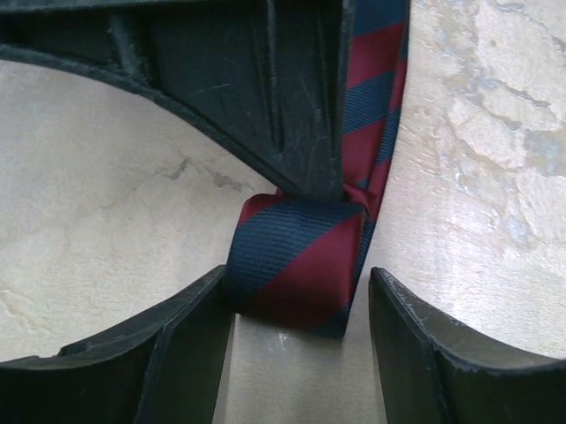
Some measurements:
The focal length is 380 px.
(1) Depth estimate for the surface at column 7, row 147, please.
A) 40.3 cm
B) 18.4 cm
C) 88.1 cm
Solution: B) 18.4 cm
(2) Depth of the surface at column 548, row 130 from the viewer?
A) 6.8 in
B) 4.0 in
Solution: A) 6.8 in
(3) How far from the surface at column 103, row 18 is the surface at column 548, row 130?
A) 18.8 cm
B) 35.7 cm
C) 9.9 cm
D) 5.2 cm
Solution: A) 18.8 cm
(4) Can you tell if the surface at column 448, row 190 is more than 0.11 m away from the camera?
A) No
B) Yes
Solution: B) Yes
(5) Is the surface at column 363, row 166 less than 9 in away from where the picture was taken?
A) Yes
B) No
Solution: A) Yes
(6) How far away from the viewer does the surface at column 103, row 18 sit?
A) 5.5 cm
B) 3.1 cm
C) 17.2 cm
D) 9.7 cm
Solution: D) 9.7 cm
